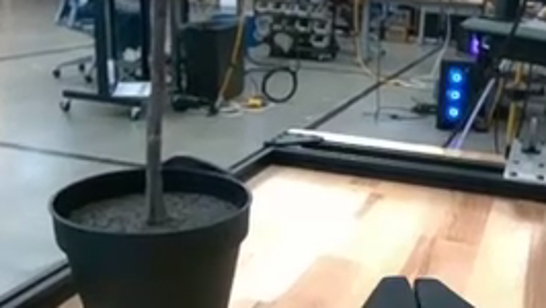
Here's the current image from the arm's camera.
For this image, is the point at (354, 270) less than 230 mm away from the camera? no
How far is the point at (442, 239) beyond the point at (218, 189) as seen from the camera in mm? No need to be exact. Tell me briefly. About 99 mm.
What depth would a depth sensor at the camera report for the point at (286, 11) in mm? No need to be exact. Tell me briefly. Estimated at 4262 mm.
Quick one: depth of the point at (136, 280) in mm? No need to be exact. Tell me briefly. Roughly 398 mm.
Give the depth of the point at (489, 282) relative to the camera. Give it in mm. No need to be exact. Tell me briefly. Somewhere near 486 mm.
What's the range from the camera to the point at (208, 85) in mm? No need to be exact. Tell me briefly. I'd say 3533 mm.
how far is the point at (286, 11) from the point at (442, 239) in real life
Give it in mm. No need to be exact. Tell me briefly. Close to 3831 mm.
